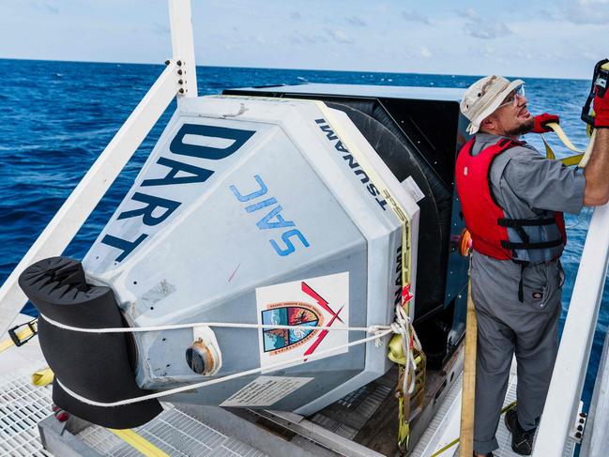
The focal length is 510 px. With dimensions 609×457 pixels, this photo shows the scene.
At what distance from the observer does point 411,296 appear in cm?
214

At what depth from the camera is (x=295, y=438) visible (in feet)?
7.65

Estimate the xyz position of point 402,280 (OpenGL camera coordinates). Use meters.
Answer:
(0.40, -0.21, -2.08)

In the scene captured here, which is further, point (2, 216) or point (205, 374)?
point (2, 216)

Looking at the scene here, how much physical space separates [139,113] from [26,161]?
1089 cm

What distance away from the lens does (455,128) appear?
2381 mm

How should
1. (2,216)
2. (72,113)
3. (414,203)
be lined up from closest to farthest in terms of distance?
1. (414,203)
2. (2,216)
3. (72,113)

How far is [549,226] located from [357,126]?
1.02 m

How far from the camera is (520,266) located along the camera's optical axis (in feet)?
6.66

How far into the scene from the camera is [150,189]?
2057 millimetres

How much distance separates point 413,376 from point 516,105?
120 centimetres

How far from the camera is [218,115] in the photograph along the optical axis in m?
2.13

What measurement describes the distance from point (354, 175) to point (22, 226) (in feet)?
26.8

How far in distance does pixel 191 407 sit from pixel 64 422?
2.06ft

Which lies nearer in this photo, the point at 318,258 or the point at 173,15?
the point at 318,258

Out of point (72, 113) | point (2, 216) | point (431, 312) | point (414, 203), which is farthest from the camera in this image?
point (72, 113)

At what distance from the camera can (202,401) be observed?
2.01m

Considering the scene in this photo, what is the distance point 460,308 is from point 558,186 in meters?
1.45

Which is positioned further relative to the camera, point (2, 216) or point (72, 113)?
point (72, 113)

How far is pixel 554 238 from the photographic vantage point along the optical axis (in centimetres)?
196

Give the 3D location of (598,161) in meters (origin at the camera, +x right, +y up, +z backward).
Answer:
(0.94, 0.21, -1.62)

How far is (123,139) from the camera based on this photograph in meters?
3.04

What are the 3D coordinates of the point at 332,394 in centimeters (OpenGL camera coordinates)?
(12, -74, -224)
